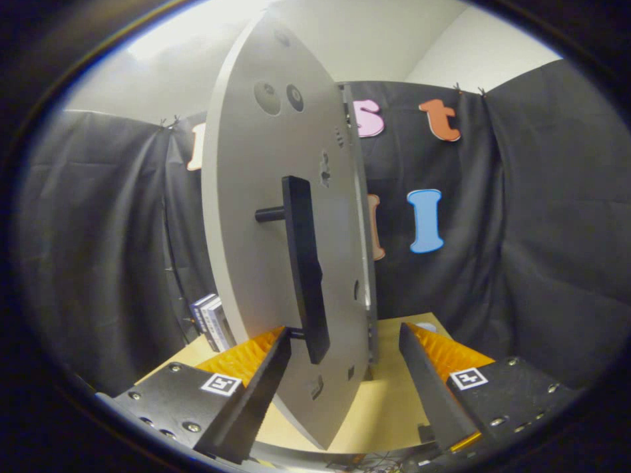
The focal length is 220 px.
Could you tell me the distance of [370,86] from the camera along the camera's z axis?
0.799m

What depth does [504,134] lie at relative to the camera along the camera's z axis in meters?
0.647

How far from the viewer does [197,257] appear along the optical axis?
980 millimetres

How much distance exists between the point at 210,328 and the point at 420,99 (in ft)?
4.908

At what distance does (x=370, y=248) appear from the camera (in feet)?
1.518

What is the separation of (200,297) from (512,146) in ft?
5.893

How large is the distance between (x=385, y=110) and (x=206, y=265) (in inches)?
46.80

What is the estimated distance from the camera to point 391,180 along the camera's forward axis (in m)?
0.866

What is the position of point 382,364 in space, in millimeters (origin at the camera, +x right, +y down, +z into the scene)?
(204, 482, 571)

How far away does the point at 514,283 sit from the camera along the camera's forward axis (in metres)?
0.714

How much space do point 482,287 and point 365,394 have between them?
0.887 metres

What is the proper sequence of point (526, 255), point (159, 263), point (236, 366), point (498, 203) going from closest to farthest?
point (236, 366) → point (526, 255) → point (498, 203) → point (159, 263)

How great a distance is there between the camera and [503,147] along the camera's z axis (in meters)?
0.689

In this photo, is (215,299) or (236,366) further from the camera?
(215,299)

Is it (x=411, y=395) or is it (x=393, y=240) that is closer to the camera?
(x=411, y=395)

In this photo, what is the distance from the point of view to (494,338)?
2.675 feet

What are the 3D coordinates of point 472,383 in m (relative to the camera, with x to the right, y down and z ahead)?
(0.064, 0.072, 0.053)

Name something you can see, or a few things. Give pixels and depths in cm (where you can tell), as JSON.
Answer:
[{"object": "boxes", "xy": [211, 321], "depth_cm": 71.2}, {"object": "bench", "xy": [389, 396], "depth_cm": 41.4}, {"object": "cabinet door", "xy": [259, 216]}]
